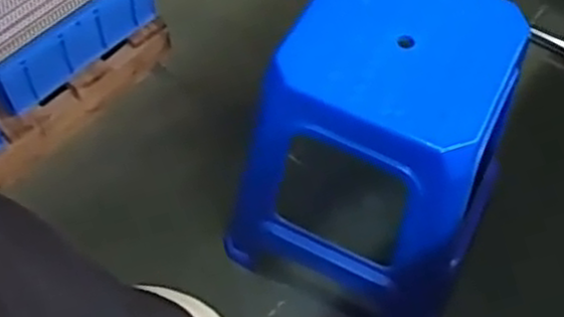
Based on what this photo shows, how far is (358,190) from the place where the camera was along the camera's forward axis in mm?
1399

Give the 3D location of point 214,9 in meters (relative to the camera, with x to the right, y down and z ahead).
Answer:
(-0.144, -0.319, 1.679)

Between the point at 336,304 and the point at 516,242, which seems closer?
the point at 336,304

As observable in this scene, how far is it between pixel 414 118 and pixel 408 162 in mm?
56

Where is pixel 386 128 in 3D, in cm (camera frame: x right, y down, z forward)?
(12.8, -3.7, 95.0)

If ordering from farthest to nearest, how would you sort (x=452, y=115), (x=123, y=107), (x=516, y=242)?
1. (x=516, y=242)
2. (x=123, y=107)
3. (x=452, y=115)

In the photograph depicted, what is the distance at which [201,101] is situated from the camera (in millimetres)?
1425

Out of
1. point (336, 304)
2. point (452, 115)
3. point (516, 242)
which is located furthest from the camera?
point (516, 242)

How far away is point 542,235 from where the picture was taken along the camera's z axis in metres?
1.597

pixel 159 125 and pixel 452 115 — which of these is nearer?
pixel 452 115

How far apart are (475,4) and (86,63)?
688 mm

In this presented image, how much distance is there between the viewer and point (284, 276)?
1.331 m

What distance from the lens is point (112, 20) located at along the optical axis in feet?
4.491

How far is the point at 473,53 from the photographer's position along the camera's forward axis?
1.009 m

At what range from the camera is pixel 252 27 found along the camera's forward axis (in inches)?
66.14

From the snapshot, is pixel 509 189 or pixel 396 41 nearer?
pixel 396 41

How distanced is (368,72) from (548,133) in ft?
2.583

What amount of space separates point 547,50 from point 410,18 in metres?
0.736

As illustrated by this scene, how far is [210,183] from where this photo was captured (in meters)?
1.339

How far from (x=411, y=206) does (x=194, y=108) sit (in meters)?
0.558

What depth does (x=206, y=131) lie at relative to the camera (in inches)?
54.28

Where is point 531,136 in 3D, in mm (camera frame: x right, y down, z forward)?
(531, -47, 1640)

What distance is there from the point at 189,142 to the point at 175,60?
33.6 cm
